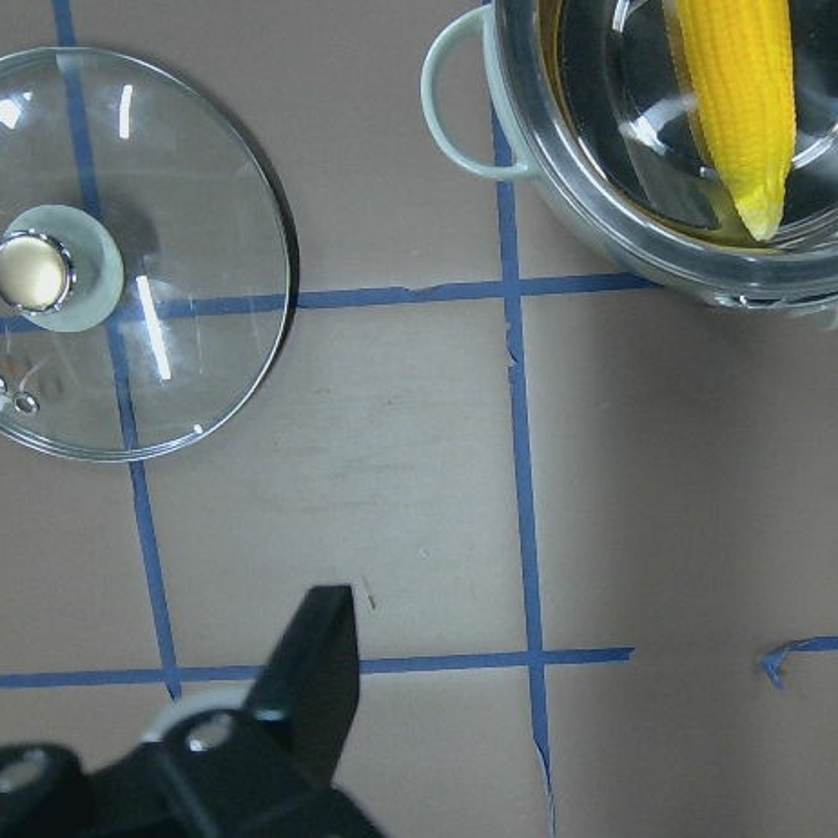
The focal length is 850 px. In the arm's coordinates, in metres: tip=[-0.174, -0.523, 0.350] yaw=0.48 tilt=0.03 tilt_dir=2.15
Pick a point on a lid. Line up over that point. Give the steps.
Lid: at (124, 229)
Spot straight below the gripper: (582, 357)
Gap right in the picture ≈ -0.267 m
Gap up in the picture ≈ 0.080 m
Picture right, in the arm's axes = (cos(yaw), sin(yaw)) = (cos(0.48), sin(0.48)) = (0.887, 0.462)
Picture up, in the arm's axes = (-sin(yaw), cos(yaw)) = (-0.462, 0.887)
Move = gap right × picture right + gap up × picture up = -0.267 × (0.887, 0.462) + 0.080 × (-0.462, 0.887) = (-0.274, -0.052) m
Goal = tip + move = (-0.174, -0.523) + (-0.274, -0.052) = (-0.448, -0.575) m
Length of the move = √((-0.274)² + (-0.052)²) = 0.279 m
Already lined up (within 0.02 m)? 0.279 ≥ 0.02, so no
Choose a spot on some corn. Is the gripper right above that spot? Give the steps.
Corn: at (733, 8)
Spot straight below the gripper: (582, 357)
Gap right in the picture ≈ 0.068 m
Gap up in the picture ≈ 0.169 m
Picture right, in the arm's axes = (cos(yaw), sin(yaw)) = (cos(0.48), sin(0.48)) = (0.887, 0.462)
Picture up, in the arm's axes = (-sin(yaw), cos(yaw)) = (-0.462, 0.887)
Move = gap right × picture right + gap up × picture up = 0.068 × (0.887, 0.462) + 0.169 × (-0.462, 0.887) = (-0.018, 0.181) m
Goal = tip + move = (-0.174, -0.523) + (-0.018, 0.181) = (-0.192, -0.342) m
Length of the move = √((-0.018)² + 0.181²) = 0.182 m
Lined up (within 0.02 m)? 0.182 ≥ 0.02, so no
